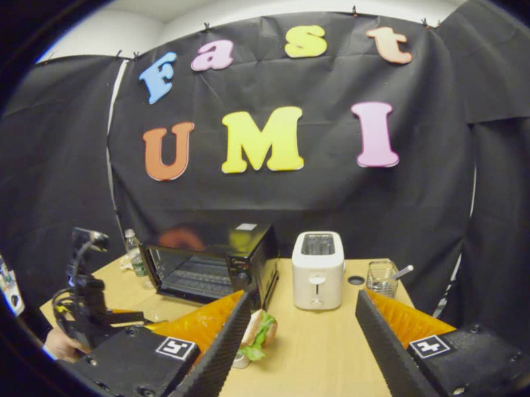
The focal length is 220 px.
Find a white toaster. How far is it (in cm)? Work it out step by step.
Location: (317, 253)
Edges: (292, 270), (343, 270)
Size in pixels = 343 - 292 = 51 px
True size: about 12.7 cm
Depth = focal length * true size / size in pixels = 220 * 12.7 / 51 = 54.8 cm
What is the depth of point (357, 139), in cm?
76.1
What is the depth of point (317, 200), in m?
0.843
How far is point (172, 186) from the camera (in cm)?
90.4
